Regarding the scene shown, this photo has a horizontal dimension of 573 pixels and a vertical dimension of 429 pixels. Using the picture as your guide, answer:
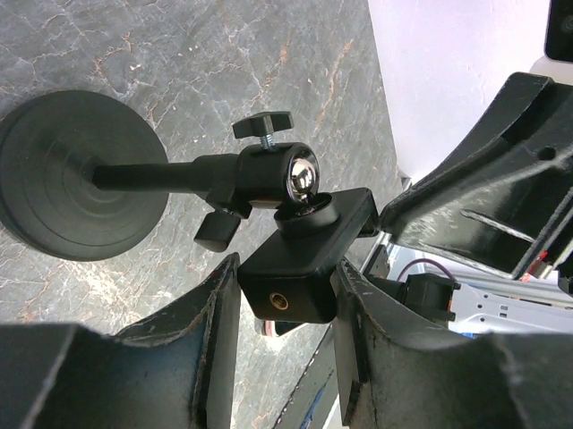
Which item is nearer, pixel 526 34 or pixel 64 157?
pixel 64 157

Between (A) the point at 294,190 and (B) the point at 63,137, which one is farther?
(B) the point at 63,137

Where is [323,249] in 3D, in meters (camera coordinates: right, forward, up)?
(0.011, 0.126, -0.012)

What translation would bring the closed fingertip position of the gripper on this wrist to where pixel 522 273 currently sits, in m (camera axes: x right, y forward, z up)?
(0.119, 0.028, -0.011)

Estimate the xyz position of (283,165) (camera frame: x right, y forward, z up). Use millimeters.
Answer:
(-3, 134, 19)

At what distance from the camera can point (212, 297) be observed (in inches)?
3.76

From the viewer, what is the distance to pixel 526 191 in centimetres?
17.6

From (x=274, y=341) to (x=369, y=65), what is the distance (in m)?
0.460

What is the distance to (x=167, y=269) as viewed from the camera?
29.4 centimetres

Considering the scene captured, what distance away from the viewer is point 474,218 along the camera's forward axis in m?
0.165

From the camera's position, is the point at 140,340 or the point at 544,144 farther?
the point at 544,144

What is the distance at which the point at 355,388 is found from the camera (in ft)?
0.273

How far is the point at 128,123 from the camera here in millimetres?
246

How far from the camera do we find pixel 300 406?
473 millimetres

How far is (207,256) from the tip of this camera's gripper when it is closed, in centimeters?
19.5

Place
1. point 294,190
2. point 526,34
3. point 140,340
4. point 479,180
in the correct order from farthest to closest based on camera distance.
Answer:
1. point 526,34
2. point 479,180
3. point 294,190
4. point 140,340

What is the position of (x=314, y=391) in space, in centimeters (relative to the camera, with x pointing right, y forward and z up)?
(3.3, 49.9, -25.3)

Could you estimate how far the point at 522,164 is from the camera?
15.9 centimetres

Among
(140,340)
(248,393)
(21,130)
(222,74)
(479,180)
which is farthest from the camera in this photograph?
(248,393)

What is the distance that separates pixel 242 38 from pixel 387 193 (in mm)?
433

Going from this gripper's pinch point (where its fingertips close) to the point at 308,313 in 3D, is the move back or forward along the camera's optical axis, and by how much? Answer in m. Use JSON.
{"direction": "back", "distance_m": 0.028}

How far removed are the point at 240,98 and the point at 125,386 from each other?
1.098ft

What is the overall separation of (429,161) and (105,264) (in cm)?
66.5

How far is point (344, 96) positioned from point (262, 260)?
1.458ft

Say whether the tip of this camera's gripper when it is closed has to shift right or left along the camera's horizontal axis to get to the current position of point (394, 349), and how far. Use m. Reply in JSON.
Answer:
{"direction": "right", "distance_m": 0.017}

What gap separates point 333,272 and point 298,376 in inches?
15.60

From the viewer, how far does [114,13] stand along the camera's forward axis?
0.802 feet
